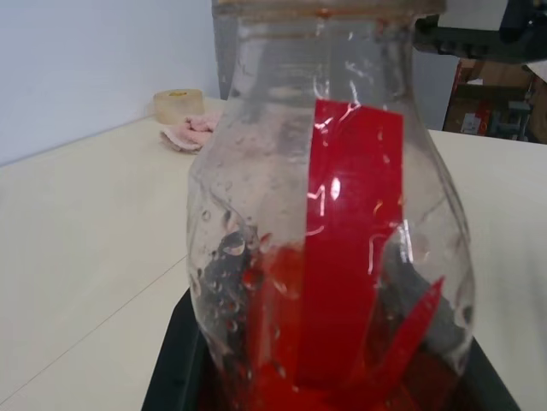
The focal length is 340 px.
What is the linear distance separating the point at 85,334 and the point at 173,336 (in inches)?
9.34

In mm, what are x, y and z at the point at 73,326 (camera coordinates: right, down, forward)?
(-156, 92, 261)

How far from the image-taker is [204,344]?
0.064 metres

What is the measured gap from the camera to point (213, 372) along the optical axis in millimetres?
63

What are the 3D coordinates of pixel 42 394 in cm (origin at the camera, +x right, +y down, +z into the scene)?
(-15.1, 12.1, 21.8)

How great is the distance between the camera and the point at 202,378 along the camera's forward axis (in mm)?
60

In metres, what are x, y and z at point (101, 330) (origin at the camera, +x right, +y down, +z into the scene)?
(-0.133, 0.095, 0.259)

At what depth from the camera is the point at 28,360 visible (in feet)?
0.781

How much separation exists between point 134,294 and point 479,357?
279mm

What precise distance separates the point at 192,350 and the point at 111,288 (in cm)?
27.0

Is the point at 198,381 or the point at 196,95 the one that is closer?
the point at 198,381

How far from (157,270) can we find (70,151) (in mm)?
392

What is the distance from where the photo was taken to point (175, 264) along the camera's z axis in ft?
1.069

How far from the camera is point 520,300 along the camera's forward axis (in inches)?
10.50

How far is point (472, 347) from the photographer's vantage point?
0.071 metres

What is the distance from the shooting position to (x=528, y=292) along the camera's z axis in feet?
0.900

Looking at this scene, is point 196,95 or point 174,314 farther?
point 196,95

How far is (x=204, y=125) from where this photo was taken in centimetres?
57.1

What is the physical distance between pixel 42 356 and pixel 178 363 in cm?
24.5

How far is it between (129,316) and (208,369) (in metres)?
0.241
